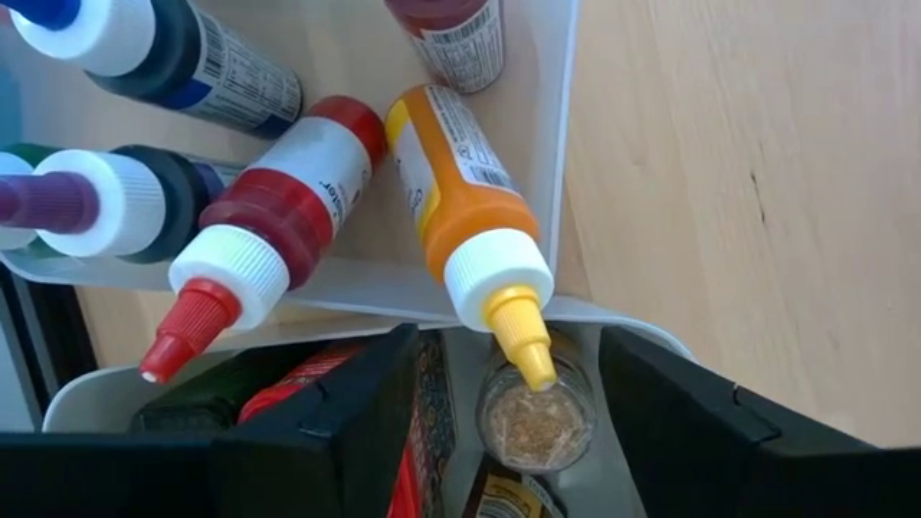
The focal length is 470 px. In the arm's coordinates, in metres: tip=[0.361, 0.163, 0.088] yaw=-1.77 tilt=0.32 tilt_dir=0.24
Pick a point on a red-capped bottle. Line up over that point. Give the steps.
Red-capped bottle: pixel (274, 220)
Going straight down, the gripper lands at: (507, 345)
Error right in the picture ≈ -0.065 m
Error up in the picture ≈ 0.030 m
Picture right, in the arm's axes = (cos(yaw), sin(yaw)) = (cos(-1.77), sin(-1.77)) = (-0.198, -0.980)
Picture up, in the arm's axes = (-sin(yaw), cos(yaw)) = (0.980, -0.198)
Move = error right * picture right + error up * picture up = -0.065 * (-0.198, -0.980) + 0.030 * (0.980, -0.198) = (0.042, 0.058) m
Goal = tip + move = (0.361, 0.163) + (0.042, 0.058) = (0.403, 0.221) m
Length of the move = sqrt(0.042^2 + 0.058^2) = 0.072 m
Lined up already (within 0.02 m)? 0.072 >= 0.02, so no
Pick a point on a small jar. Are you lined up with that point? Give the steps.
Small jar: pixel (536, 425)
Going straight down, the gripper lands at: (507, 345)
Error right in the picture ≈ 0.008 m
Error up in the picture ≈ -0.032 m
Picture right, in the arm's axes = (cos(yaw), sin(yaw)) = (cos(-1.77), sin(-1.77)) = (-0.198, -0.980)
Picture up, in the arm's axes = (-sin(yaw), cos(yaw)) = (0.980, -0.198)
Move = error right * picture right + error up * picture up = 0.008 * (-0.198, -0.980) + (-0.032) * (0.980, -0.198) = (-0.033, -0.002) m
Goal = tip + move = (0.361, 0.163) + (-0.033, -0.002) = (0.328, 0.161) m
Length of the move = sqrt((-0.033)^2 + (-0.002)^2) = 0.033 m
Lined up (within 0.02 m)? 0.033 >= 0.02, so no
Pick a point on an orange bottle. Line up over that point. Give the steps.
Orange bottle: pixel (478, 230)
Going straight down, the gripper lands at: (507, 345)
Error right in the picture ≈ -0.008 m
Error up in the picture ≈ 0.027 m
Picture right, in the arm's axes = (cos(yaw), sin(yaw)) = (cos(-1.77), sin(-1.77)) = (-0.198, -0.980)
Picture up, in the arm's axes = (-sin(yaw), cos(yaw)) = (0.980, -0.198)
Move = error right * picture right + error up * picture up = -0.008 * (-0.198, -0.980) + 0.027 * (0.980, -0.198) = (0.028, 0.002) m
Goal = tip + move = (0.361, 0.163) + (0.028, 0.002) = (0.389, 0.165) m
Length of the move = sqrt(0.028^2 + 0.002^2) = 0.028 m
Lined up already (within 0.02 m)? 0.028 >= 0.02, so no
